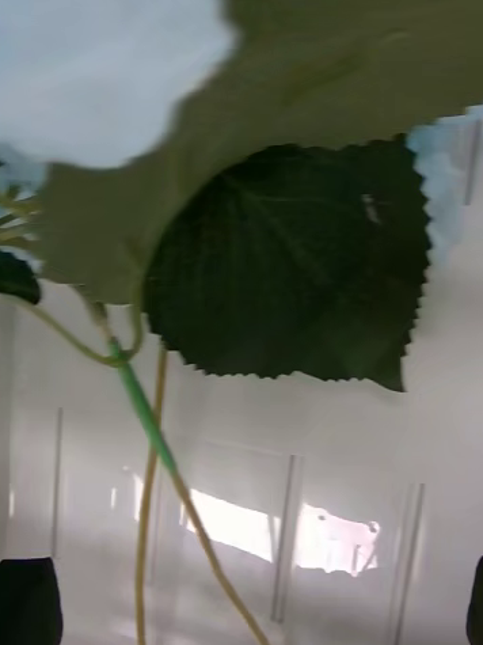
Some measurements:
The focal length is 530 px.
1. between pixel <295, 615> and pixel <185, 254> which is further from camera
Pixel <295, 615>.
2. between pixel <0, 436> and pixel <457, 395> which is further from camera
Pixel <0, 436>.
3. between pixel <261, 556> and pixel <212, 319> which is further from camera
Pixel <261, 556>.
